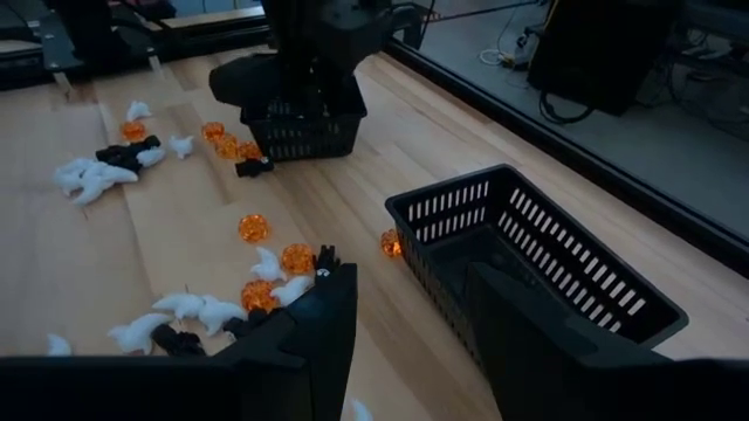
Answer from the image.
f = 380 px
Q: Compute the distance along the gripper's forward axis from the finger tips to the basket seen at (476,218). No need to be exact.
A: 20 cm.
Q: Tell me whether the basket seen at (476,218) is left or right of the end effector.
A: Right.
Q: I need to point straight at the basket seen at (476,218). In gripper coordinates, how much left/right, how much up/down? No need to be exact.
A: Right: 7 cm, then down: 6 cm.
